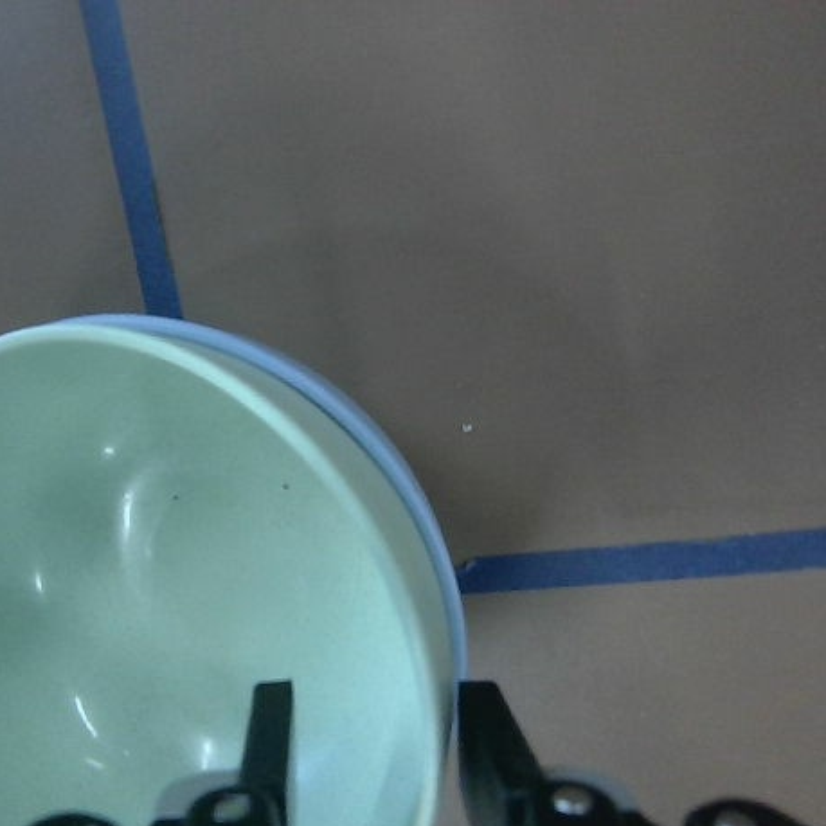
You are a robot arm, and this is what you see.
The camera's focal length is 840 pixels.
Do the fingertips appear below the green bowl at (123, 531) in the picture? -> yes
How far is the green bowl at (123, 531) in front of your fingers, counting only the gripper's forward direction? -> ~6.6 centimetres
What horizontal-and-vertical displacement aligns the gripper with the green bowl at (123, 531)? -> 6.3 centimetres to the left / 2.4 centimetres up
